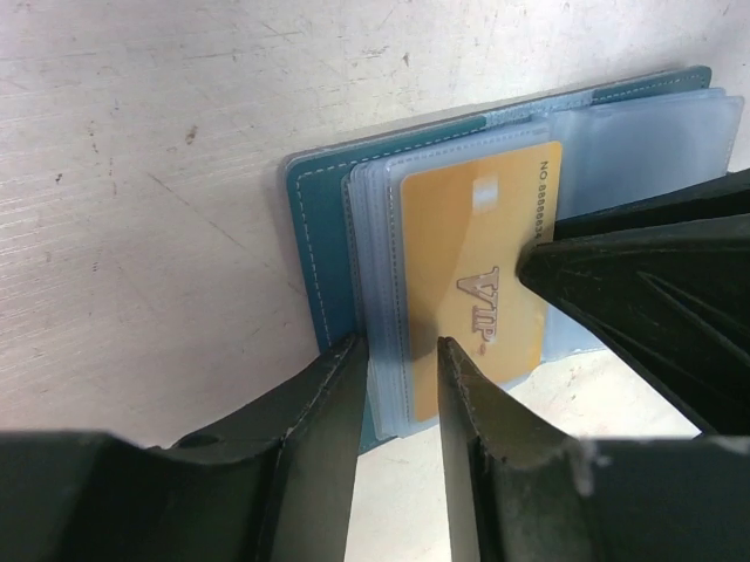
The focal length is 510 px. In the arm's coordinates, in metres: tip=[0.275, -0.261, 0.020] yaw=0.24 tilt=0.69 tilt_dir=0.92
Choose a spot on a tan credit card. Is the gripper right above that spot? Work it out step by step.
Tan credit card: at (479, 205)
Where the gripper would land: (393, 339)
Error right in the picture: about 0.026 m
Error up in the picture: about 0.039 m
Picture right, in the arm's axes = (cos(yaw), sin(yaw)) = (cos(0.24), sin(0.24)) = (0.971, 0.238)
Picture up, in the arm's axes = (-sin(yaw), cos(yaw)) = (-0.238, 0.971)
Move = error right * picture right + error up * picture up = 0.026 * (0.971, 0.238) + 0.039 * (-0.238, 0.971) = (0.016, 0.044) m
Target = tip + move = (0.275, -0.261) + (0.016, 0.044) = (0.291, -0.217) m
Distance to move = sqrt(0.016^2 + 0.044^2) = 0.047 m
Lined up (within 0.02 m)? 0.047 >= 0.02, so no
